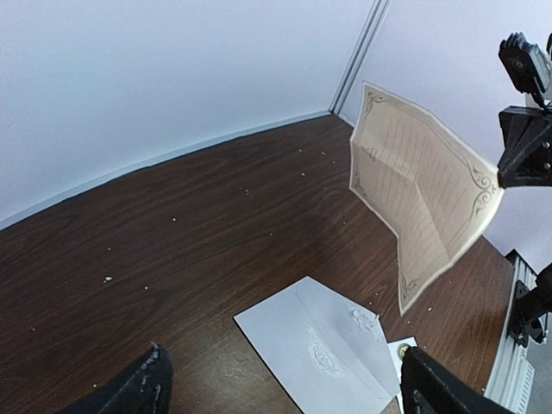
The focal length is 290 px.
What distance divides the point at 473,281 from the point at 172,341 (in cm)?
58.1

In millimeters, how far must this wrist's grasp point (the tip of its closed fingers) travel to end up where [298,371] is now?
271

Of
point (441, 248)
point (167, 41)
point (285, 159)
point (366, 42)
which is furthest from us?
point (366, 42)

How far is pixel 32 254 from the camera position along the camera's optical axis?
308mm

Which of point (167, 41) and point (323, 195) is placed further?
point (323, 195)

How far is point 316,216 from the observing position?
519mm

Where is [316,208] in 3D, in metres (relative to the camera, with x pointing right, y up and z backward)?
(0.060, 0.014, -0.535)

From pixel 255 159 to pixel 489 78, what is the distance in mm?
613

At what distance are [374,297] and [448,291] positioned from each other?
18.2cm

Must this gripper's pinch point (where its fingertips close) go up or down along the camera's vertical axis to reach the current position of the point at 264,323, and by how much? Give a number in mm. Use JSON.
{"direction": "down", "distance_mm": 85}

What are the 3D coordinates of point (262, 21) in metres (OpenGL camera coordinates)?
(-0.040, 0.375, -0.476)

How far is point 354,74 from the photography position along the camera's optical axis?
799mm

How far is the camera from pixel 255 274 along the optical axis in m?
0.406

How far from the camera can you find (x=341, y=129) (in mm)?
783

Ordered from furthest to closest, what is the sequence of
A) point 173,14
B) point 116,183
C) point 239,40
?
point 239,40
point 116,183
point 173,14

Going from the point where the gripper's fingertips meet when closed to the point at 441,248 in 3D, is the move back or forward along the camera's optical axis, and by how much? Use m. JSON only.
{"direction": "forward", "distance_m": 0.143}

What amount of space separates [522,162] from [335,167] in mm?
467

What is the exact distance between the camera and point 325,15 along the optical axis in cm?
56.8

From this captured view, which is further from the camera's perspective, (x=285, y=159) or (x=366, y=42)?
(x=366, y=42)

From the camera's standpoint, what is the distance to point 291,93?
70.2 cm

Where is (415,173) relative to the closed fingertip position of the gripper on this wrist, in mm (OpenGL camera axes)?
(132, 96, -178)

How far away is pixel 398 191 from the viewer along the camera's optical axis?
296 millimetres

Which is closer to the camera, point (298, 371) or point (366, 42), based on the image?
point (298, 371)

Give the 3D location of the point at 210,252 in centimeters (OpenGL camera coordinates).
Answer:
(-10.5, -5.2, -41.0)

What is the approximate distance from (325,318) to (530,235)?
66.6cm

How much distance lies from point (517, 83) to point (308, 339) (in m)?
0.375

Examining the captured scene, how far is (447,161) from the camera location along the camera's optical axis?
0.764 ft
